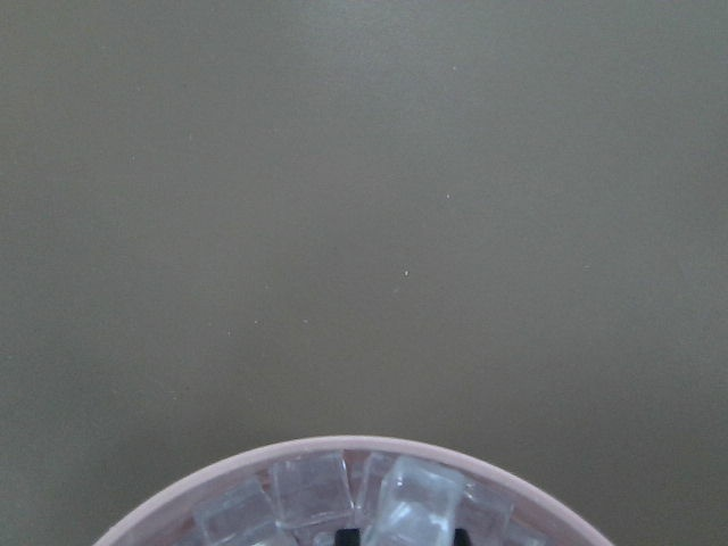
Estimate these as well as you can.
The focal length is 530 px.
From where the picture was taken, pixel (662,58) is about 258 mm away.
The estimated distance from pixel (112,50) to pixel (662,58) is 278 mm.
The camera's distance to pixel (477,397) comes out to 238 mm.
Seen from the camera, pixel (491,47) lies at a depth of 264 mm.
Along the camera's viewing axis, pixel (687,80) is 255 mm out.
The image puts pixel (112,50) at a depth of 275 mm.
